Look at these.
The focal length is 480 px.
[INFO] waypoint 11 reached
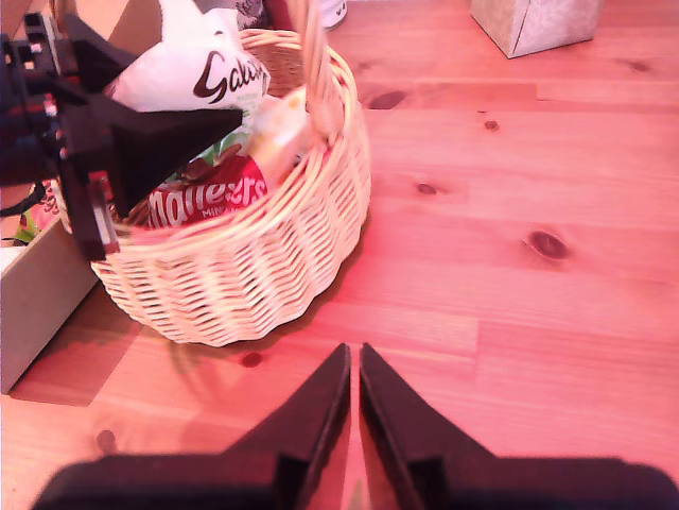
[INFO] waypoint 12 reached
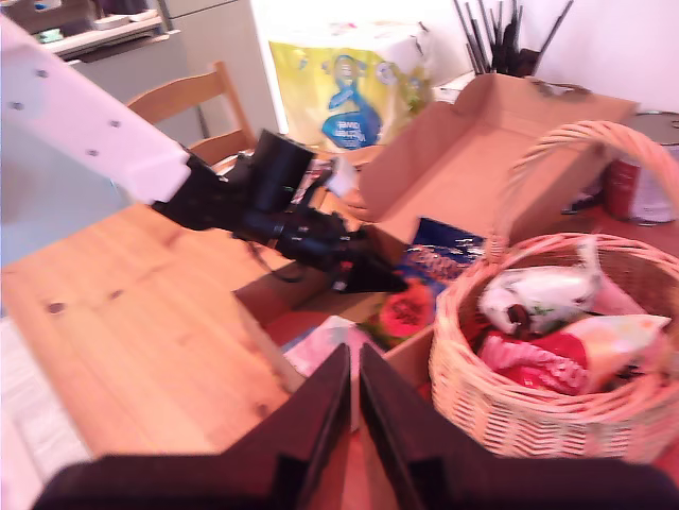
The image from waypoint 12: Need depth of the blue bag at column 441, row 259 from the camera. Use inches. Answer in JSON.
{"estimate_in": 20.1}

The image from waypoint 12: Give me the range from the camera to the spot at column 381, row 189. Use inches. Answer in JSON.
{"estimate_in": 23.7}

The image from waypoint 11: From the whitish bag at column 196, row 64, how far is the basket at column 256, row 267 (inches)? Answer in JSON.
{"estimate_in": 4.2}

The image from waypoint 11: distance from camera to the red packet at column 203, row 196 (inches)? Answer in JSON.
{"estimate_in": 11.9}

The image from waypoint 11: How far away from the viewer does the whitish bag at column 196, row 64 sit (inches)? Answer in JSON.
{"estimate_in": 9.5}

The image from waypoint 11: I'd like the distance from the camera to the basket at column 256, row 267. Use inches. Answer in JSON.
{"estimate_in": 10.3}

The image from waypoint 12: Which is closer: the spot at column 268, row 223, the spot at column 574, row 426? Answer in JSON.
{"estimate": "spot at column 574, row 426"}

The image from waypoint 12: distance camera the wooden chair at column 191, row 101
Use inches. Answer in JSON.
{"estimate_in": 42.1}

